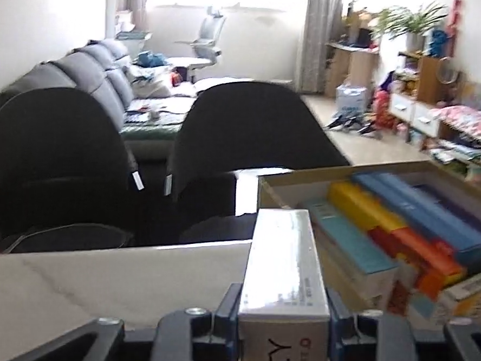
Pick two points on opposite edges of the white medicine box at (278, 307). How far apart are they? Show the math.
Physical size: about 2.8 cm
Edges: (240, 306), (329, 310)
Size in pixels = sqrt((329 - 240)^2 + (310 - 306)^2) = 89 px
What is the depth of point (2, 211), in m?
1.002
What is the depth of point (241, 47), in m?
4.518
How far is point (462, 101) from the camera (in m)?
3.022
